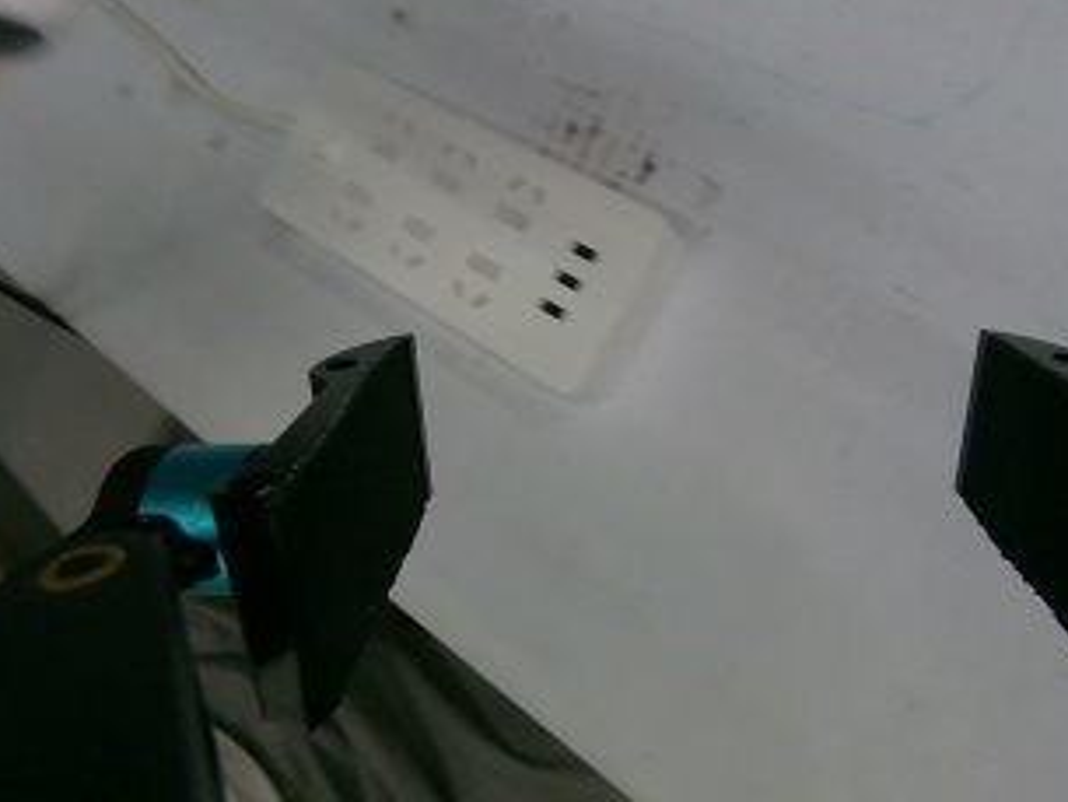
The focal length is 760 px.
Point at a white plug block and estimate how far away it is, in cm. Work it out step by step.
Pixel: (519, 250)
Edge pixels: (428, 311), (512, 142)
Apparent size = sqrt((512 - 428)^2 + (311 - 142)^2) = 189 px
True size ≈ 8.6 cm
Depth = focal length * true size / apparent size = 760 * 8.6 / 189 = 34.6 cm
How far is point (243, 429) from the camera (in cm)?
41.3
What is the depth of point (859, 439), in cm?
30.5
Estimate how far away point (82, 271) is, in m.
0.47
